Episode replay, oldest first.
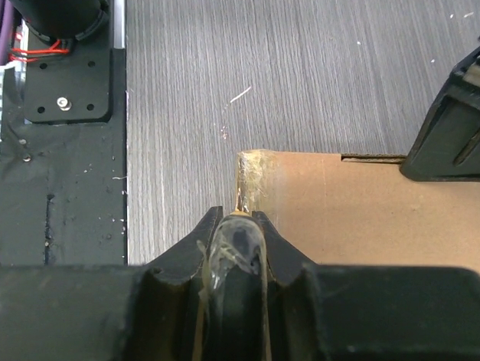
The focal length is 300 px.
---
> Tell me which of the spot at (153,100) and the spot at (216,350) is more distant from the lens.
the spot at (153,100)
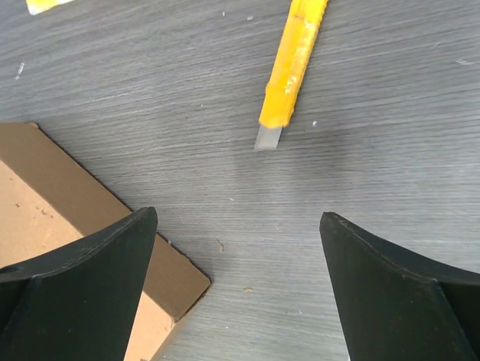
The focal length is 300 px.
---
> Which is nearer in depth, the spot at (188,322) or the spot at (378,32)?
the spot at (378,32)
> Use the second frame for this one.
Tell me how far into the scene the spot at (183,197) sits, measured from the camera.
roughly 272 mm
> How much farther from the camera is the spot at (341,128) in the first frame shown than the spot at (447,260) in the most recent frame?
59 mm
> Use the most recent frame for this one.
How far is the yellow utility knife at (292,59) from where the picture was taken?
roughly 199 mm
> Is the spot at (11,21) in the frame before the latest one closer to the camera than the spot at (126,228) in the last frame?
no
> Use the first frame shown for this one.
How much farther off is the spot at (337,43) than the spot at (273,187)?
roughly 88 mm
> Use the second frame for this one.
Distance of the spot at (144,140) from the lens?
roughly 274 mm
